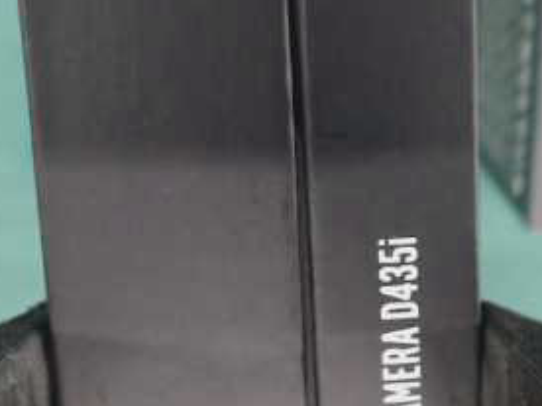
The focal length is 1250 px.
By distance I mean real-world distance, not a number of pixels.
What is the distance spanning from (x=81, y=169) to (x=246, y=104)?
2.1cm

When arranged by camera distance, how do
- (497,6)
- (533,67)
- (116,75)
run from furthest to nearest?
1. (497,6)
2. (533,67)
3. (116,75)

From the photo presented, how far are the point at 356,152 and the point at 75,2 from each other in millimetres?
36

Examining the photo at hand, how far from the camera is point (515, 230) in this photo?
0.483 m

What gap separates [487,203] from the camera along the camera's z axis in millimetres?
476

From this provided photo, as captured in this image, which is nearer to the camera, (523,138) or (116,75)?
(116,75)

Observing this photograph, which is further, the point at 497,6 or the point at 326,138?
the point at 497,6

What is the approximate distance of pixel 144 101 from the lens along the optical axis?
0.475ft

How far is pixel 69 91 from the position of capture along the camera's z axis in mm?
144

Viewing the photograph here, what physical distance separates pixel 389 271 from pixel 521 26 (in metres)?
0.246

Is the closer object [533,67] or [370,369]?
[370,369]

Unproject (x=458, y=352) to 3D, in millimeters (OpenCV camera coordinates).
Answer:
(23, 18, 151)

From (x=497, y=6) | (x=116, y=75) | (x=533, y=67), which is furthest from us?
(x=497, y=6)

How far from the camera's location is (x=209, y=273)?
14.8cm

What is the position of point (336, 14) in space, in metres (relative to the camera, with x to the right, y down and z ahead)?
(0.007, -0.021, 0.144)

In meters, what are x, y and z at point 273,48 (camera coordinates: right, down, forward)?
(0.000, -0.018, 0.144)

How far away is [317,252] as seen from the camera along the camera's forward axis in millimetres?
148

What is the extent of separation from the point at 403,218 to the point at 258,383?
0.087ft

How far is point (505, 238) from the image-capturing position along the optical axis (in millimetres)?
484

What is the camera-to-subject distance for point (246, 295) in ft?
0.489

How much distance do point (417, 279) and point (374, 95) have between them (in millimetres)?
23

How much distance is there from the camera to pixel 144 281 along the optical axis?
148 millimetres
